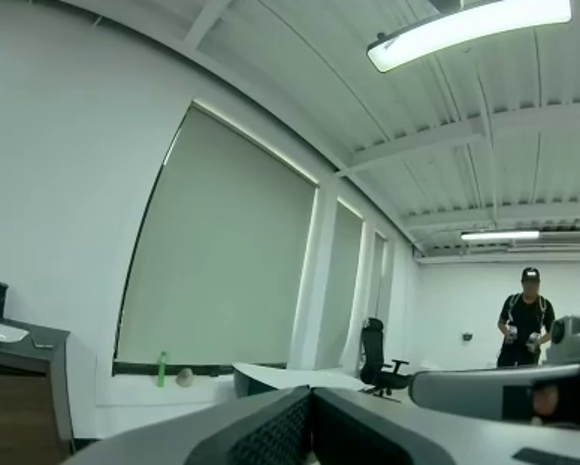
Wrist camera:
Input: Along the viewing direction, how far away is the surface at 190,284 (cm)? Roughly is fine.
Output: 160 centimeters
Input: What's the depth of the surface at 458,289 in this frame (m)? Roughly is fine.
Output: 3.77 meters
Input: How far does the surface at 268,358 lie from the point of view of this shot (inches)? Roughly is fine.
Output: 76 inches
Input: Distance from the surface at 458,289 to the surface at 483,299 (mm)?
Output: 554 millimeters
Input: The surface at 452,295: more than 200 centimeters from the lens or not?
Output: yes
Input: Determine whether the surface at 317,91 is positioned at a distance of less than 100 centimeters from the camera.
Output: no
